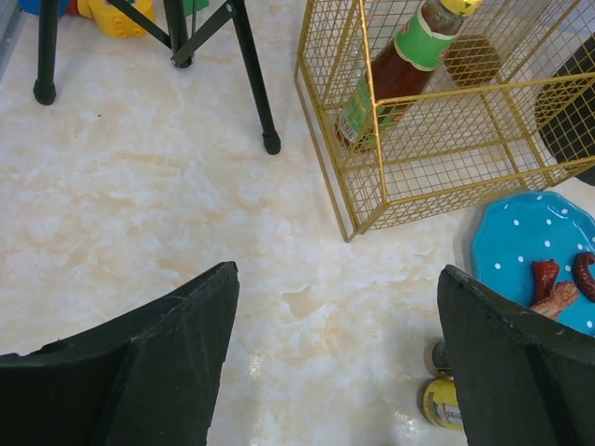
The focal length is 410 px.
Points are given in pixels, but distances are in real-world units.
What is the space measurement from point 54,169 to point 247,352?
0.258 meters

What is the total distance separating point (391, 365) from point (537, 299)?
0.587 feet

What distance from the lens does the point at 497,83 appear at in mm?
525

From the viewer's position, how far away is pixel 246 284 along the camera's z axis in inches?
15.79

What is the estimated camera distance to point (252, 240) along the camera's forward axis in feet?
1.366

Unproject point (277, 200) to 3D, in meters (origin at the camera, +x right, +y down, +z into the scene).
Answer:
(-0.020, -0.024, 0.435)

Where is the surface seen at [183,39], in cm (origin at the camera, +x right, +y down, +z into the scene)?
(-11.6, -18.9, 42.6)

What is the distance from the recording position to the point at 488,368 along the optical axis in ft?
0.314

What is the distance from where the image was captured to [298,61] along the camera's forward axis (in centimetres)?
46.1

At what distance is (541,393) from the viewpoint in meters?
0.071

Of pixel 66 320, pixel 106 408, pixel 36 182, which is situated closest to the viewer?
pixel 106 408

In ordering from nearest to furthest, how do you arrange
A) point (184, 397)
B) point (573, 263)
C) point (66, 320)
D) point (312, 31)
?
point (184, 397) < point (66, 320) < point (573, 263) < point (312, 31)

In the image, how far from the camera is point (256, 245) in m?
0.415

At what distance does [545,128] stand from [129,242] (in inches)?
20.67

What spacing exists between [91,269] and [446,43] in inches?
14.16

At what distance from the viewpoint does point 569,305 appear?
1.328 feet

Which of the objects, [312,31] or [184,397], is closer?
[184,397]

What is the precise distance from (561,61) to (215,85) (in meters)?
0.508

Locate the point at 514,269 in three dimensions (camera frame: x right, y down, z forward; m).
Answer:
(0.246, 0.053, 0.438)

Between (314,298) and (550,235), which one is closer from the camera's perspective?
(314,298)

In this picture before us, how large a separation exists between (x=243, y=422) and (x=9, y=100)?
39.0 cm

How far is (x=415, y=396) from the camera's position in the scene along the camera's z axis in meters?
0.387
